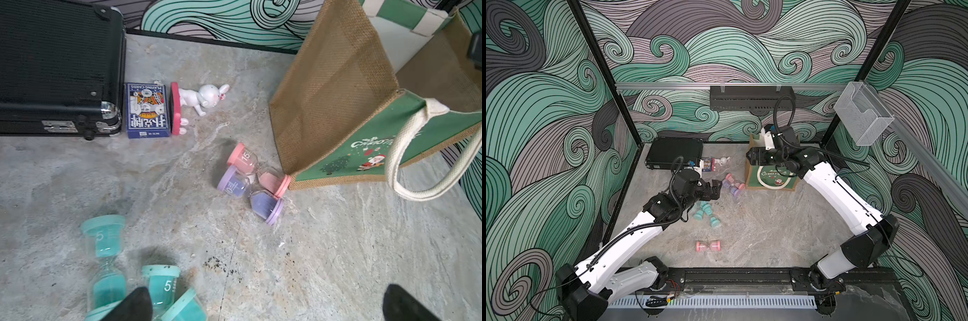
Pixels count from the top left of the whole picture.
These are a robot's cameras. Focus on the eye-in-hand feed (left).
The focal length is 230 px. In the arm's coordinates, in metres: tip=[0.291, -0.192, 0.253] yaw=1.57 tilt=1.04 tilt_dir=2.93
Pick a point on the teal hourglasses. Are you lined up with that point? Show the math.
Teal hourglasses: pixel (105, 265)
Spot straight below the gripper: (201, 302)
Offset right in the image ≈ -0.117 m
Offset up in the image ≈ 0.037 m
Image right, in the arm's axes = (cos(yaw), sin(yaw)) = (cos(1.57), sin(1.57)) = (0.001, 1.000)
Image up, in the arm's axes = (-sin(yaw), cos(yaw)) = (-1.000, 0.001)
Move = offset right × image right + offset up × image up = -0.117 × (0.001, 1.000) + 0.037 × (-1.000, 0.001) = (-0.037, -0.117) m
Target = tip + move = (0.291, -0.192) + (-0.037, -0.117) = (0.254, -0.309) m
Distance to move = √((-0.037)² + (-0.117)²) = 0.123 m
Lined up (within 0.02 m)? 0.123 ≥ 0.02, so no
